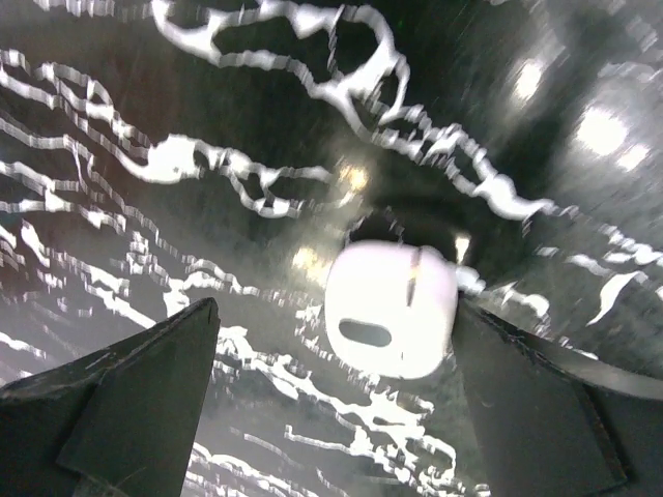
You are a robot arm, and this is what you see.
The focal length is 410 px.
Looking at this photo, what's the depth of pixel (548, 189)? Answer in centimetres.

12

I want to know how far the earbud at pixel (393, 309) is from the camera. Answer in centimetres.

13

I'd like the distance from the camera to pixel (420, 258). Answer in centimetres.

13

